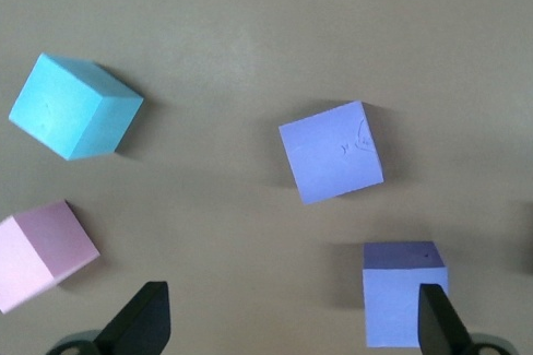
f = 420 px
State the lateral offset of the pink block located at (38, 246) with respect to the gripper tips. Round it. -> Left by 9 in.
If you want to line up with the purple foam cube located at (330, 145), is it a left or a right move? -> Right.
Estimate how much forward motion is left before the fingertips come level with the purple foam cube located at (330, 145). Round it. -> 6 in.
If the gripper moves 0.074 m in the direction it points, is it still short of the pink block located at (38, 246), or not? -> Yes.
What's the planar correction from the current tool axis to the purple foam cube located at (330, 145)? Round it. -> Right by 1 in, up by 2 in.
